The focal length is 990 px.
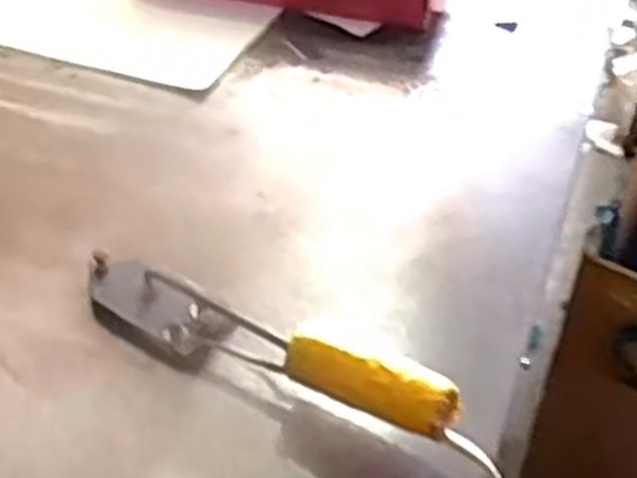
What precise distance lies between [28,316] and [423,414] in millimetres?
276

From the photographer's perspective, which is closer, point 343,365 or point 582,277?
point 343,365

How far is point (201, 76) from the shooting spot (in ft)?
2.827

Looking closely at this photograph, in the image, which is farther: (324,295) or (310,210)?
(310,210)

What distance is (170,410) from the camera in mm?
611

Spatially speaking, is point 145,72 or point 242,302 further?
point 145,72

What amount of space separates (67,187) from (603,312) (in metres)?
0.588

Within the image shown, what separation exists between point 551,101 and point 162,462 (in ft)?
1.515

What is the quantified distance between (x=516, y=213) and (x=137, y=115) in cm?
32.2

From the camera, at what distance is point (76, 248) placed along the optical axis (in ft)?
2.345

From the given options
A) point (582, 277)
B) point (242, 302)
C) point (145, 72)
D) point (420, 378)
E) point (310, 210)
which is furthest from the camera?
point (582, 277)

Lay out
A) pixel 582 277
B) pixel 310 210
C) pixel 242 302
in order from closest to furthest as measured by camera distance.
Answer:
pixel 242 302
pixel 310 210
pixel 582 277

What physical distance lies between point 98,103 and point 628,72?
62.09 inches

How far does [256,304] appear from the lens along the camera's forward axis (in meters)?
0.668

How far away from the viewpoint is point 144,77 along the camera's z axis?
0.863 m

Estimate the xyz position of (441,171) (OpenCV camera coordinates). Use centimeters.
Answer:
(9.6, -5.2, 76.3)

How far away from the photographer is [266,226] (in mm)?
732

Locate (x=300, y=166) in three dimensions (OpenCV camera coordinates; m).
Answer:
(-0.014, -0.057, 0.779)

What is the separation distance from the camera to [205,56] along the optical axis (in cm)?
87.6

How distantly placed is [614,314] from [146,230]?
0.544 m

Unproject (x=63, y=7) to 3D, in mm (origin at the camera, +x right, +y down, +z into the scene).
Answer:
(-247, -224, 951)

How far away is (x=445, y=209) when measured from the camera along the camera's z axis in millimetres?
733

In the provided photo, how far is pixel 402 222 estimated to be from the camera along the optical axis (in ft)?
2.362
